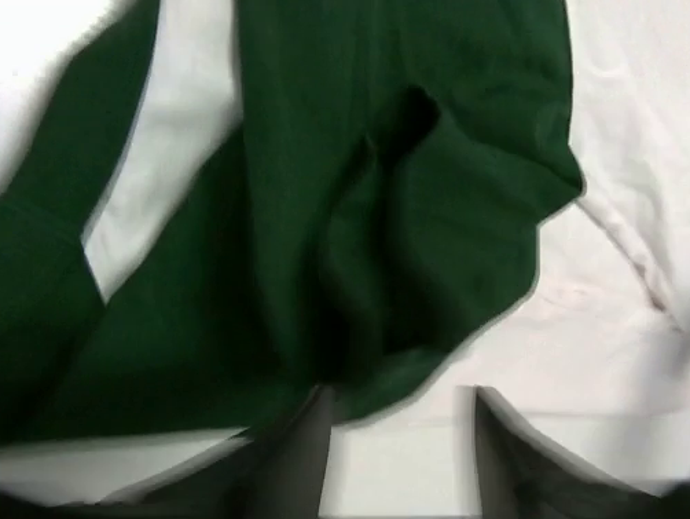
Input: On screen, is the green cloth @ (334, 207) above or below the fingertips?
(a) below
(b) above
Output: (b)
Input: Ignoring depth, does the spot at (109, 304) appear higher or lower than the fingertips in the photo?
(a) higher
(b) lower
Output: (a)
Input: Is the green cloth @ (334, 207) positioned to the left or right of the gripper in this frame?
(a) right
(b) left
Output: (b)
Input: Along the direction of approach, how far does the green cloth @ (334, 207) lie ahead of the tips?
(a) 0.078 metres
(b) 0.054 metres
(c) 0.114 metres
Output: (c)
